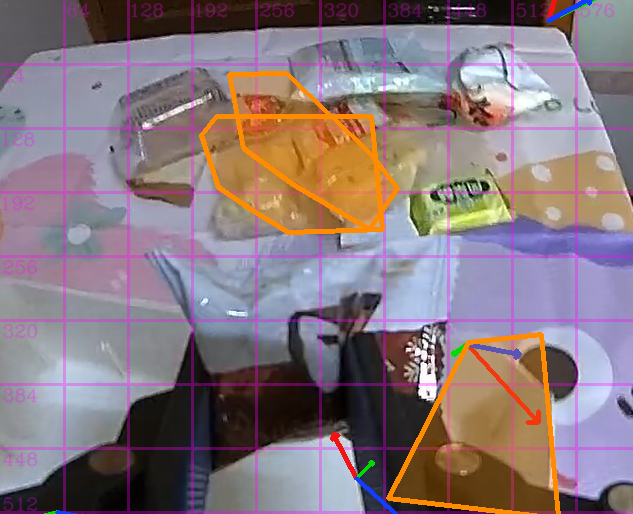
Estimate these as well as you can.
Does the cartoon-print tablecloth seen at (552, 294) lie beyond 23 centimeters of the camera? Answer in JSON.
{"estimate": true}
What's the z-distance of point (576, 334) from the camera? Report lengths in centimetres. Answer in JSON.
{"estimate_cm": 34.2}
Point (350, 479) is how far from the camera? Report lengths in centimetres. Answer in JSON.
{"estimate_cm": 30.4}
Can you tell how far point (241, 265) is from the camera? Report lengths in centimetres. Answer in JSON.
{"estimate_cm": 40.9}
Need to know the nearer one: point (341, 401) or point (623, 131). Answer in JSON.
{"estimate": "point (341, 401)"}
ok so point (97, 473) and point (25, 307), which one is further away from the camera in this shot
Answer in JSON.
{"estimate": "point (25, 307)"}
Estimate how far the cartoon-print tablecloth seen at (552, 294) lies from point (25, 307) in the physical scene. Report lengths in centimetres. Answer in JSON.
{"estimate_cm": 33.7}
